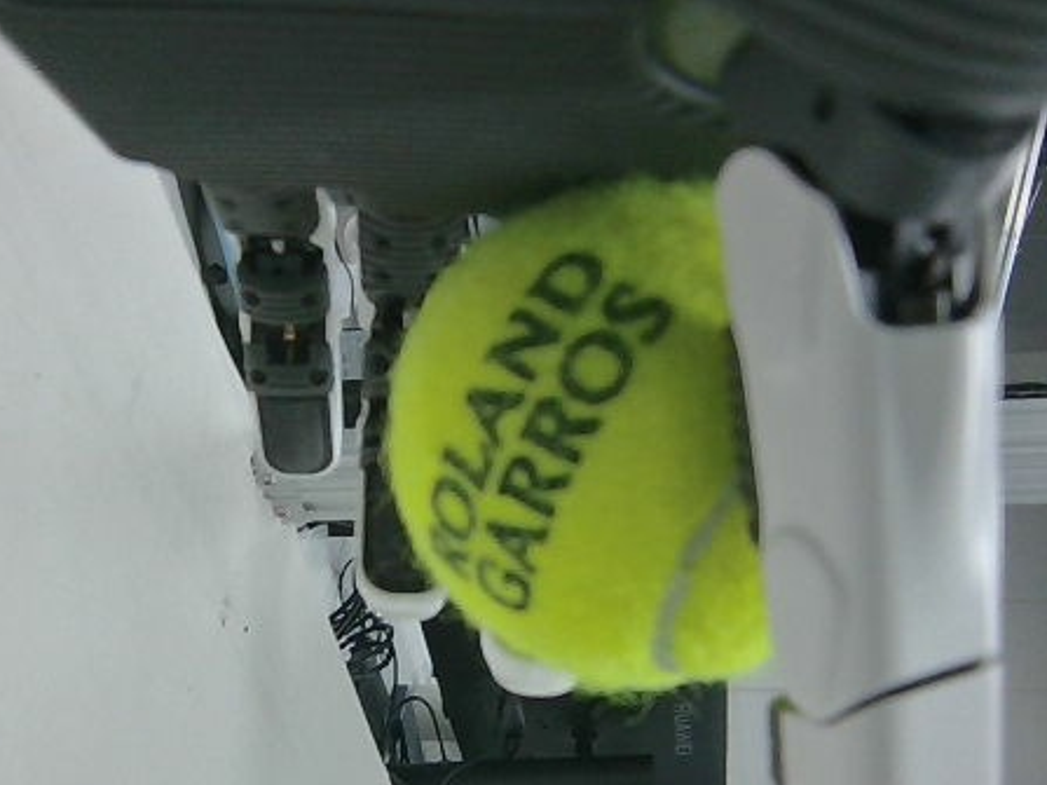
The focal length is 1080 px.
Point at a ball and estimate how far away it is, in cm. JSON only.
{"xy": [579, 439], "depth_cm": 10.0}
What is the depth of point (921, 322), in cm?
7.1
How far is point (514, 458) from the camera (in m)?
0.103
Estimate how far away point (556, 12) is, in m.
0.075
